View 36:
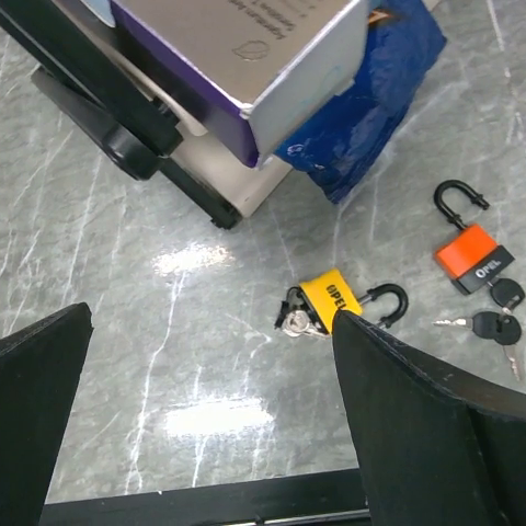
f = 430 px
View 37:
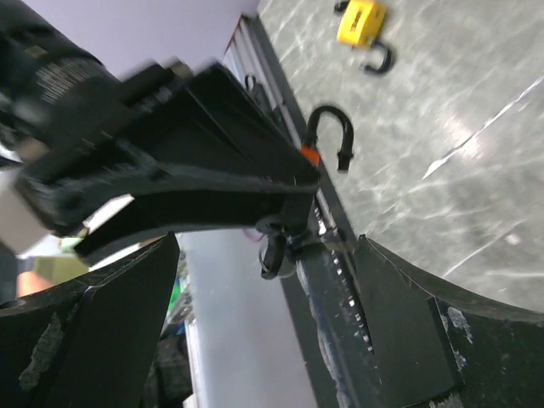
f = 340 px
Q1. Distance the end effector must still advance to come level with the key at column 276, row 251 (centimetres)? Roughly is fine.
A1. 1 cm.

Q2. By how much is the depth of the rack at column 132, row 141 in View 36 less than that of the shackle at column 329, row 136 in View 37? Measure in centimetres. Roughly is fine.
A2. 26 cm.

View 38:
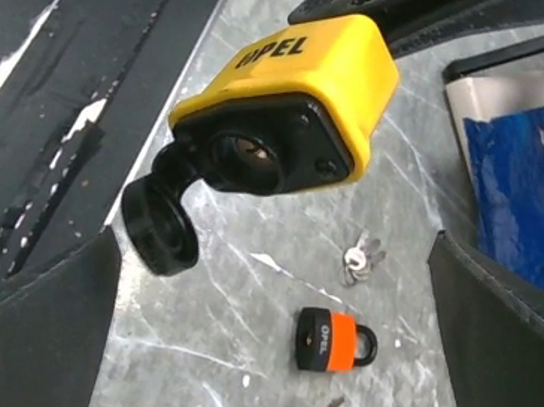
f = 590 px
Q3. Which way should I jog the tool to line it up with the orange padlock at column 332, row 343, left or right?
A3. Right.

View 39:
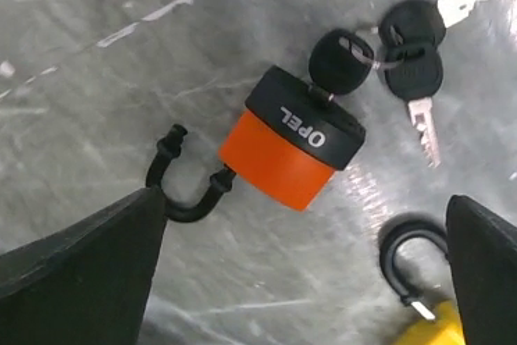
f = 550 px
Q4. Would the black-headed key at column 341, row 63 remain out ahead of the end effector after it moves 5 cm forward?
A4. Yep.

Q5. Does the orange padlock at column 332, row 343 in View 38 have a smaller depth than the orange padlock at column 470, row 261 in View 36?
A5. Nope.

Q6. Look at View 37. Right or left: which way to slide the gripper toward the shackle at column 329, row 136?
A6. Right.

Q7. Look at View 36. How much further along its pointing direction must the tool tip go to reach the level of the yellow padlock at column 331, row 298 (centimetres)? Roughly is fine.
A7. 12 cm.

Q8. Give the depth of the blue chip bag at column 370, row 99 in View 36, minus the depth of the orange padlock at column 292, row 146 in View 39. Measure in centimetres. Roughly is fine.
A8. 12 cm.

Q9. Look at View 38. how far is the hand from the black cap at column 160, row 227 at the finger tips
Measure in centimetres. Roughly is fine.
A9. 4 cm.

